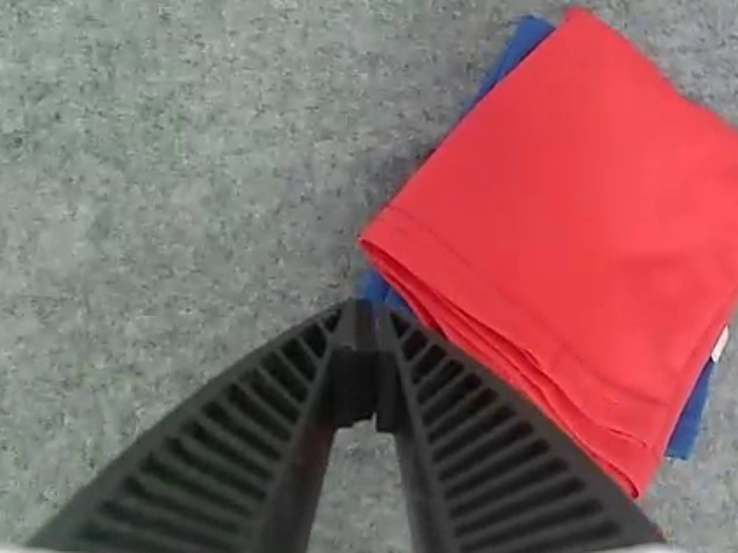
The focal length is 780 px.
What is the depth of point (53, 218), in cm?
32.1
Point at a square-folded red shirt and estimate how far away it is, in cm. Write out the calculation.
Location: (580, 238)
Endpoints: (460, 123), (717, 335)
Span in the image = √((717 − 460)² + (335 − 123)²) = 333 px
Actual span ≈ 14.3 cm
Depth = focal length × actual span / span in the image = 780 × 14.3 / 333 = 33.5 cm
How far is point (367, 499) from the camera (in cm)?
32.4
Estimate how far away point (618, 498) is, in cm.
8.8
